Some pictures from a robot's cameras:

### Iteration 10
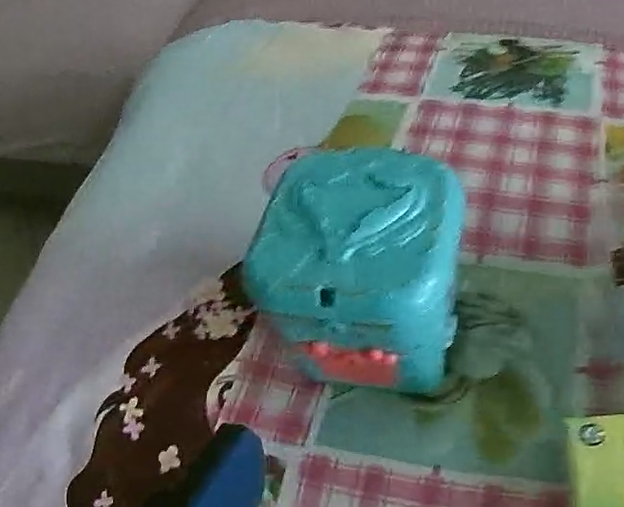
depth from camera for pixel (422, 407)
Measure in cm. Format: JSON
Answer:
{"result_cm": 26.5}
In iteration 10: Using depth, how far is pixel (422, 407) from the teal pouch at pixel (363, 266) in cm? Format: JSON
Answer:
{"result_cm": 8.9}
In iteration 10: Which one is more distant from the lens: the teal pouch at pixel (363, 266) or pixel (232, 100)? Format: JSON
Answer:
{"result": "pixel (232, 100)"}

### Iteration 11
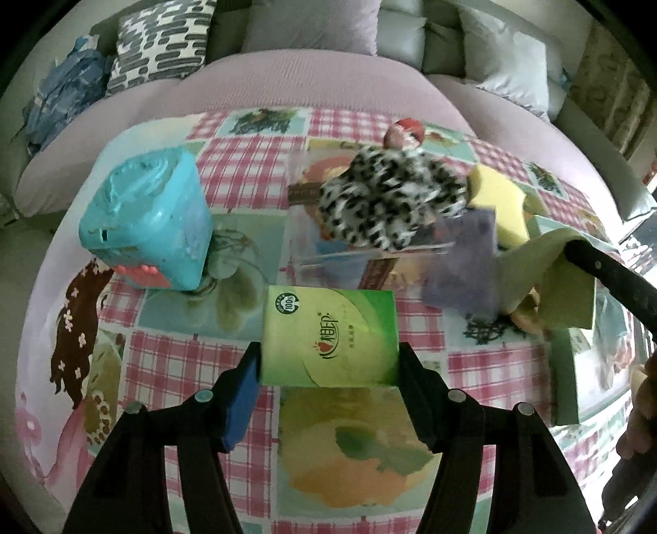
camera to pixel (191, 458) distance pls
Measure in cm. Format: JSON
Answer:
{"result_cm": 4.7}
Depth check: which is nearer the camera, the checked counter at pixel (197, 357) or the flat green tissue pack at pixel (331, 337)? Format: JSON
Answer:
{"result": "flat green tissue pack"}
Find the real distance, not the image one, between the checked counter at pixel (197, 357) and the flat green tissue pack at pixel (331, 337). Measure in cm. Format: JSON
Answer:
{"result_cm": 10.8}
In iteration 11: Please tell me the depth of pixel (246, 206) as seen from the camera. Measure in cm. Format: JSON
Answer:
{"result_cm": 21.7}

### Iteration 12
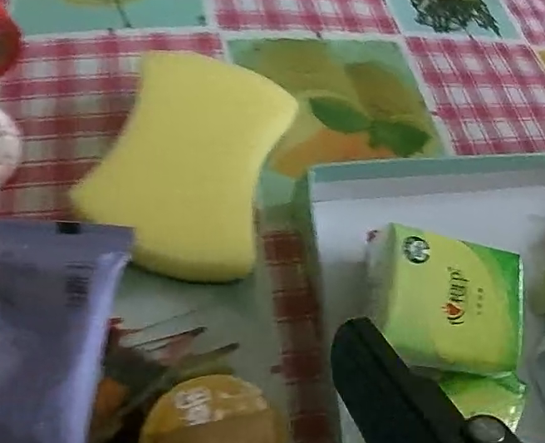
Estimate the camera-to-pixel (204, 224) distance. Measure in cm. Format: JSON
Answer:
{"result_cm": 19.4}
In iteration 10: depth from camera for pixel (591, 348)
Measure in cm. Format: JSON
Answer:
{"result_cm": 25.8}

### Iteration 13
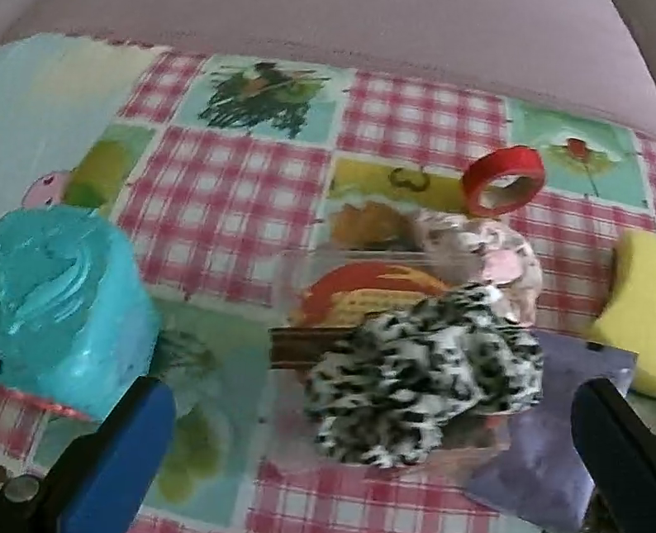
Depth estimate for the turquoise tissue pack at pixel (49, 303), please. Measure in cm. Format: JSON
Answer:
{"result_cm": 18.0}
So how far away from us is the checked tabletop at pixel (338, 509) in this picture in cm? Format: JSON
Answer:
{"result_cm": 22.5}
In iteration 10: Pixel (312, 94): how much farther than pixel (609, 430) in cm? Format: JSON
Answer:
{"result_cm": 21.4}
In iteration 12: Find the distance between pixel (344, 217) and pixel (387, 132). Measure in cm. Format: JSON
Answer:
{"result_cm": 6.5}
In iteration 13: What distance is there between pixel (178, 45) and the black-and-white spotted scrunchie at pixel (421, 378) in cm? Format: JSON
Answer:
{"result_cm": 39.0}
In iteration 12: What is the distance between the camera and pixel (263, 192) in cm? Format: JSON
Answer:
{"result_cm": 23.9}
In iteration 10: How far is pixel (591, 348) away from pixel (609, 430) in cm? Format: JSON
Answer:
{"result_cm": 5.8}
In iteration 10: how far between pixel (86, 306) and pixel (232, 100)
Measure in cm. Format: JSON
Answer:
{"result_cm": 18.7}
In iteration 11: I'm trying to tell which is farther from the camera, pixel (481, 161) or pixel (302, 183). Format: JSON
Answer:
{"result": "pixel (481, 161)"}
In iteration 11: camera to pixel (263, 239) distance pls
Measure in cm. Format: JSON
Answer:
{"result_cm": 20.3}
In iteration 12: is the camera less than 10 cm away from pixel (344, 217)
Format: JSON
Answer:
{"result": false}
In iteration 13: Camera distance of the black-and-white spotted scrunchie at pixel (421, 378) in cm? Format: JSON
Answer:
{"result_cm": 15.8}
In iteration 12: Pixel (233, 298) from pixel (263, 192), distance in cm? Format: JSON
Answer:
{"result_cm": 5.4}
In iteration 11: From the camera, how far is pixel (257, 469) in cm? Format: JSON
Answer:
{"result_cm": 12.6}
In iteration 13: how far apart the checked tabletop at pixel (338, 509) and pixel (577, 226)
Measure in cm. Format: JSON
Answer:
{"result_cm": 23.8}
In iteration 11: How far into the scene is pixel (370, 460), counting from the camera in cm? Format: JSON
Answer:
{"result_cm": 13.3}
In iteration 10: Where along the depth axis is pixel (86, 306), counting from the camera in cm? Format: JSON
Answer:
{"result_cm": 34.8}
